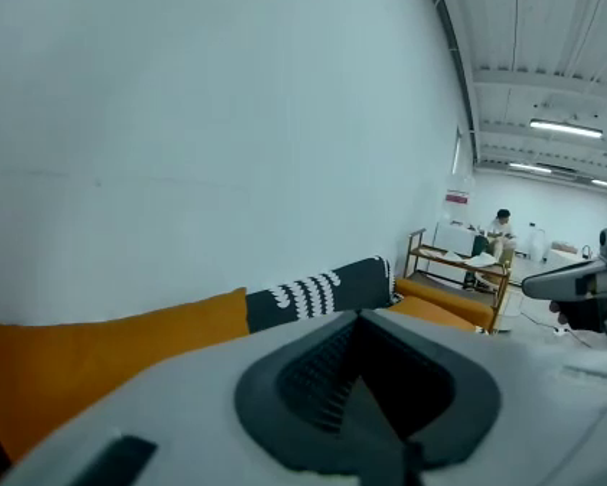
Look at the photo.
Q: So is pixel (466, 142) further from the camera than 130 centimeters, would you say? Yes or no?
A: yes
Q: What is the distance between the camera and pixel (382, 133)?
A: approx. 90.9 centimeters
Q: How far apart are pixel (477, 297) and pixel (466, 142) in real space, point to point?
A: approx. 375.9 centimeters
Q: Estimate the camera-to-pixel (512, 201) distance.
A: approx. 341.7 centimeters
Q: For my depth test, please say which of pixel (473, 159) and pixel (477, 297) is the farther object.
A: pixel (473, 159)
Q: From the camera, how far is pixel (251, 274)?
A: approx. 62.9 centimeters
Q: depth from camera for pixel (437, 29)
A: approx. 107.0 centimeters
